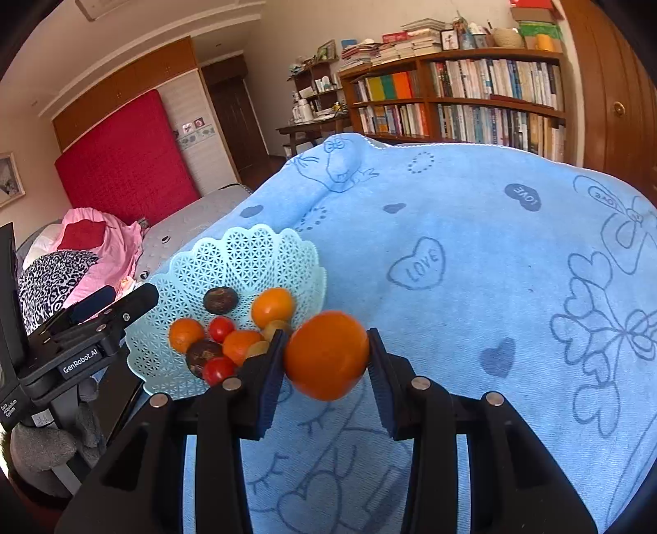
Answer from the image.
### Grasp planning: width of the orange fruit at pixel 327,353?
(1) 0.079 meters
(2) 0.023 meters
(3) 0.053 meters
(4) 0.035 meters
(4) 0.035 meters

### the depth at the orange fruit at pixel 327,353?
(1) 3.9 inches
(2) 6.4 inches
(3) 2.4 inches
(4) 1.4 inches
(1) 3.9 inches

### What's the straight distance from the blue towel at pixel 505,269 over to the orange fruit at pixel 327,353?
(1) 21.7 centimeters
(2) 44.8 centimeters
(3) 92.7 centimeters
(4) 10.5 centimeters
(1) 21.7 centimeters

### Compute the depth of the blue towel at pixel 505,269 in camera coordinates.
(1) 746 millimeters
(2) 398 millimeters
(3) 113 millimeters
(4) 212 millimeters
(4) 212 millimeters

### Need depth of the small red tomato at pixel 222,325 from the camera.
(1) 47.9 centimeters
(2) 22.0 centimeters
(2) 22.0 centimeters

